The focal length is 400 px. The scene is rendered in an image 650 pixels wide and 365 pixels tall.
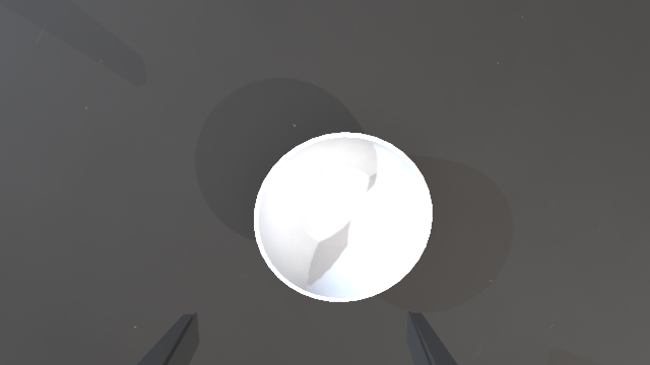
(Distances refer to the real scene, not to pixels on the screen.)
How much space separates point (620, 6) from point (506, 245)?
0.187 metres

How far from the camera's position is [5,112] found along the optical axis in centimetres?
26.4

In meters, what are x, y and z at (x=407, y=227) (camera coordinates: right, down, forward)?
(0.059, 0.032, 0.283)

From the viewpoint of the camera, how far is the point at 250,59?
26.6 cm

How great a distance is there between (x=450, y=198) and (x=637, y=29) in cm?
17.4

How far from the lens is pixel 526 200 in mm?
305

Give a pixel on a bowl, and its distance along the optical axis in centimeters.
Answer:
(342, 217), 29.4 centimeters

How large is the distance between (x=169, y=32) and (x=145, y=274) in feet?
0.576

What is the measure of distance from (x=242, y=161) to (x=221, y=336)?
14.4 cm

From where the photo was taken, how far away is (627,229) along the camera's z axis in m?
0.317

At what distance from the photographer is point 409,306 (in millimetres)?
321

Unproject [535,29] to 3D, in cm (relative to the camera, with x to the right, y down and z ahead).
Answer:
(14.6, -10.6, 27.4)

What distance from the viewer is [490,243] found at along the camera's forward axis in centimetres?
31.2

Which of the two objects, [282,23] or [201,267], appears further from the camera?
[201,267]

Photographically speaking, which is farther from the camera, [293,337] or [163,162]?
[293,337]

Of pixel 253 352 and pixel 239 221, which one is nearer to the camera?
pixel 239 221

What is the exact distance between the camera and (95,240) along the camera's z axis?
290mm

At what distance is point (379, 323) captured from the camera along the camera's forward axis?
1.061 feet
